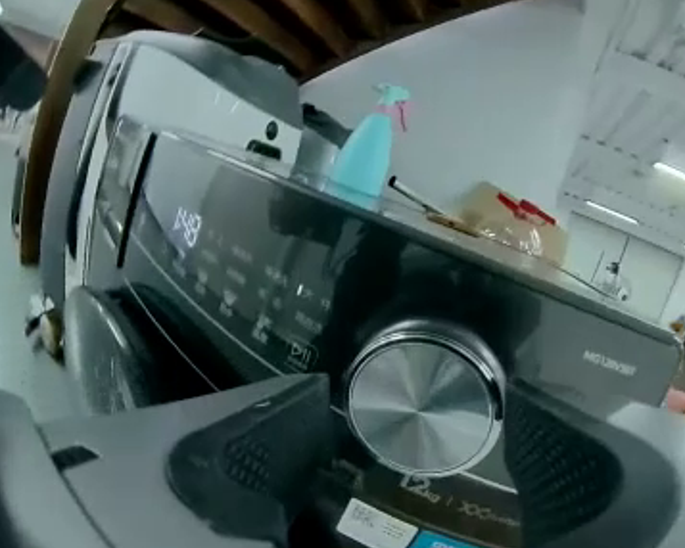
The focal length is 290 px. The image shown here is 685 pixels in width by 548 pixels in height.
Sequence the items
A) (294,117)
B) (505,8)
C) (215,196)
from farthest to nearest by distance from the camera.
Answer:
1. (505,8)
2. (294,117)
3. (215,196)

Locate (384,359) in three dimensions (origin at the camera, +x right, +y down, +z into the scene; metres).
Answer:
(0.014, 0.030, 0.098)

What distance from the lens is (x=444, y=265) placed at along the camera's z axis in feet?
0.325

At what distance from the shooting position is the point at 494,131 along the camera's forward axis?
1.338 m

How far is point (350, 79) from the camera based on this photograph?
5.357ft

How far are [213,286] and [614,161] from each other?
493.7 centimetres

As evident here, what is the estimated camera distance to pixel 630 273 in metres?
3.862

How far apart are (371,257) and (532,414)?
0.076m

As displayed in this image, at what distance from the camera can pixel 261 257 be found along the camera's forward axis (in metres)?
0.131

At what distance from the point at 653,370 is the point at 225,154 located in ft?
0.723

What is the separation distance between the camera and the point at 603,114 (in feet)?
6.630

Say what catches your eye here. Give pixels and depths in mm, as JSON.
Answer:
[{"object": "dial", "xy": [425, 401], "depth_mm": 94}]

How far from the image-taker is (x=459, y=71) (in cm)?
132.1

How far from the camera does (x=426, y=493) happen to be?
110 millimetres

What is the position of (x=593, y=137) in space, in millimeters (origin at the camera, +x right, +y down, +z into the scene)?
(3322, -1821, 2606)

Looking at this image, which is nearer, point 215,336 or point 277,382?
point 277,382

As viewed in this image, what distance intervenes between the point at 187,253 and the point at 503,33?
6.471 feet

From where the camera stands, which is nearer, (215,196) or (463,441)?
(463,441)
